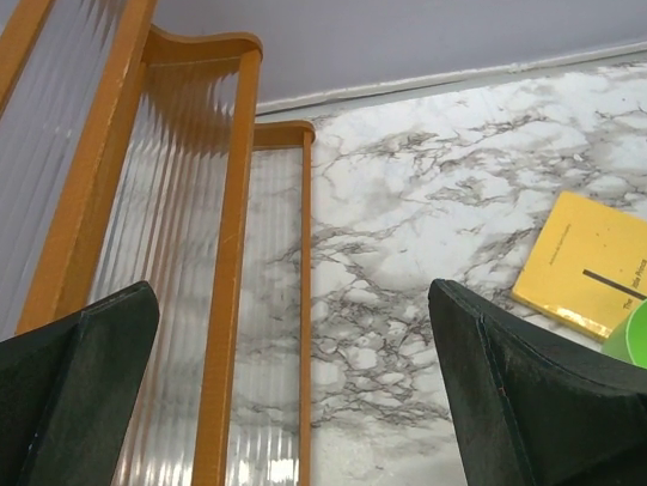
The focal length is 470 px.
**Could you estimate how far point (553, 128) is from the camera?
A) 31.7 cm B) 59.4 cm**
B) 59.4 cm

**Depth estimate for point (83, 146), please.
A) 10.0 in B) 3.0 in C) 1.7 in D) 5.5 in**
A) 10.0 in

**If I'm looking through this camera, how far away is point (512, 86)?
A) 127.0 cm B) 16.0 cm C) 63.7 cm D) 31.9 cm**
C) 63.7 cm

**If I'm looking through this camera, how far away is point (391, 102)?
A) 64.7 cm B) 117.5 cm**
A) 64.7 cm

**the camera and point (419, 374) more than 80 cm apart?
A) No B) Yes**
A) No

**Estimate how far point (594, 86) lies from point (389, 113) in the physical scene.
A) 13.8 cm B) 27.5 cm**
B) 27.5 cm

